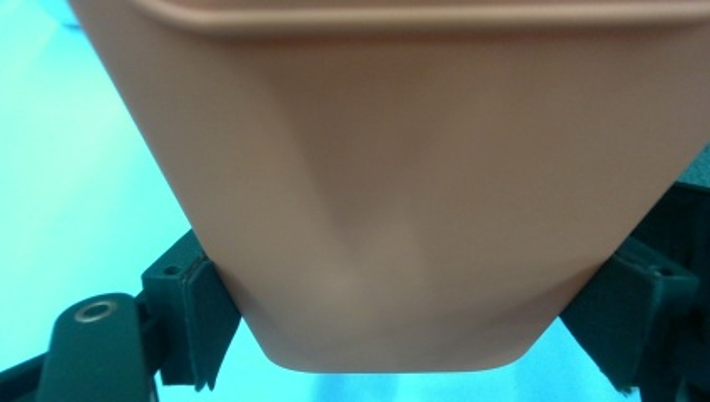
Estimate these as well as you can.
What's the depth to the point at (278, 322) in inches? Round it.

Roughly 3 inches

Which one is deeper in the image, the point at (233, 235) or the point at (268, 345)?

The point at (268, 345)

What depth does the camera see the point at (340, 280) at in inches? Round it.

Roughly 3 inches

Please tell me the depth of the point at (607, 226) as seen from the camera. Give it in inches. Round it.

Roughly 2 inches

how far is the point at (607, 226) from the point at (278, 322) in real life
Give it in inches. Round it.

Roughly 3 inches

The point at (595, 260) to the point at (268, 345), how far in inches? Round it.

Roughly 3 inches

